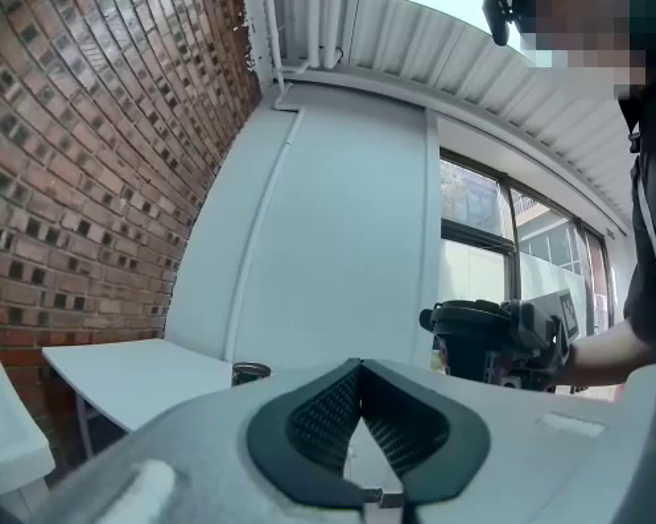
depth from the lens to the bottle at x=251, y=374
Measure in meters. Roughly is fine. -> Roughly 0.36 m
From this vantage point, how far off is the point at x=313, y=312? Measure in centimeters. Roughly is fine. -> Roughly 92 cm
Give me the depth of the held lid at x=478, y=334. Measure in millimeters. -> Roughly 137 mm
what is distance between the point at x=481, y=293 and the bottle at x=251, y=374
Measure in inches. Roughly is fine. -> Roughly 63 in
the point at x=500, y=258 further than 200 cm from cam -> No
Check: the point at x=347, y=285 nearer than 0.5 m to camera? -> No
